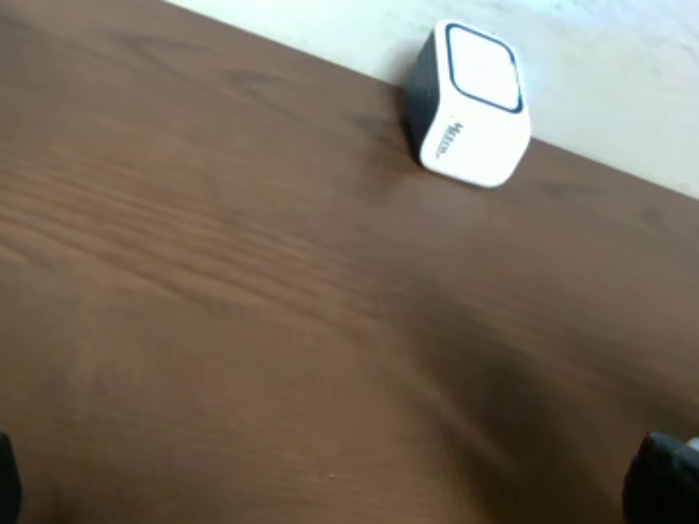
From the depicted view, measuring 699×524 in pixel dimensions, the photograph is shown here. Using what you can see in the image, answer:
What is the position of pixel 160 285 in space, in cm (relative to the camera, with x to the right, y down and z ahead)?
(-9.5, 1.2, 31.4)

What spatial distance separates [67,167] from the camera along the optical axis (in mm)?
345

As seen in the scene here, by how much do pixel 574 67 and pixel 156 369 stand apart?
0.536m

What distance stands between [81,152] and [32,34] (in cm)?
13.0

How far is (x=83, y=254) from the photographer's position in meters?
0.307

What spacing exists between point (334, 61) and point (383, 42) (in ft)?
0.164

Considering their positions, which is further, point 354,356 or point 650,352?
point 650,352

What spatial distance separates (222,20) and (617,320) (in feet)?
1.373

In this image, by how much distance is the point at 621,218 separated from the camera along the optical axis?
631 mm

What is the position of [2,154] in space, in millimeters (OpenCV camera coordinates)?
(-186, -58, 330)

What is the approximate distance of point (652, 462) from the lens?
0.302 feet

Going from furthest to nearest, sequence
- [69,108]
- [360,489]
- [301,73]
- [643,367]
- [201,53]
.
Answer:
1. [301,73]
2. [201,53]
3. [643,367]
4. [69,108]
5. [360,489]

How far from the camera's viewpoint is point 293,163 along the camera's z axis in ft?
1.468

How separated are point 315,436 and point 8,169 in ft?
0.689

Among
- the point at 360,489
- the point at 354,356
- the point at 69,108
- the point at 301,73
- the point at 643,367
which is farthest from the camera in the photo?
the point at 301,73

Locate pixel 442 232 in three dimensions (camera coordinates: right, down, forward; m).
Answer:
(0.067, -0.022, 0.467)

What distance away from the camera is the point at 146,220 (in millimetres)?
343

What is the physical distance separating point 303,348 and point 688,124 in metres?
0.577

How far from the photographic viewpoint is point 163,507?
0.781 ft

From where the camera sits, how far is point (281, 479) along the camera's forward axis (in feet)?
0.879

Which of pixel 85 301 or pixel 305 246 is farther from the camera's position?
pixel 305 246

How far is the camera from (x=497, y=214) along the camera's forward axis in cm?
52.5

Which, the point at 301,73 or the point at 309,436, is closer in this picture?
the point at 309,436
